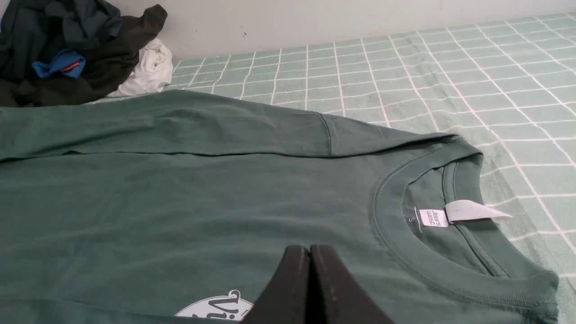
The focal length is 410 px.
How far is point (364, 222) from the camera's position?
1.109 ft

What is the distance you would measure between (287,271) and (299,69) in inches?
22.88

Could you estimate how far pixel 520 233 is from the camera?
30.6cm

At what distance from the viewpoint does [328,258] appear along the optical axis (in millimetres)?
105

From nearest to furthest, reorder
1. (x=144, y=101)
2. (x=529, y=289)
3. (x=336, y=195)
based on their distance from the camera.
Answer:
(x=529, y=289)
(x=336, y=195)
(x=144, y=101)

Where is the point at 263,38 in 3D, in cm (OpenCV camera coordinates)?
(-5.9, -24.0, 74.7)

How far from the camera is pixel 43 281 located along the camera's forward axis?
33.3cm

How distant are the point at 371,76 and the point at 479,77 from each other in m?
0.140

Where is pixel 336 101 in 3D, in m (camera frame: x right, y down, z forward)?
(0.053, -0.090, 0.535)

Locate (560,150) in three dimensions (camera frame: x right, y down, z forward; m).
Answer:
(0.247, -0.018, 0.382)

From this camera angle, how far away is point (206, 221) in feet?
1.205

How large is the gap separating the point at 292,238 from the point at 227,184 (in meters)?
0.108

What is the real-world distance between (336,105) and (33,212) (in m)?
0.361

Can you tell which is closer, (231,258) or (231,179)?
(231,258)

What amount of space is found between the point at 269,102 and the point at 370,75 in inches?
5.98

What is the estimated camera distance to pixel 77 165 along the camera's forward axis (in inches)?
18.97

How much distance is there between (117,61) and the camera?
674 millimetres

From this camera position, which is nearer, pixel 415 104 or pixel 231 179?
pixel 231 179

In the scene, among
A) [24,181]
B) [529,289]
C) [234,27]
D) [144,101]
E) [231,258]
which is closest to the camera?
[529,289]

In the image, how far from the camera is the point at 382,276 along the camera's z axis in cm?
29.0

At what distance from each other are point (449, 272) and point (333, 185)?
0.137 metres

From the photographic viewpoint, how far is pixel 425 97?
0.509m

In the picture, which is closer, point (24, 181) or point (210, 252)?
point (210, 252)
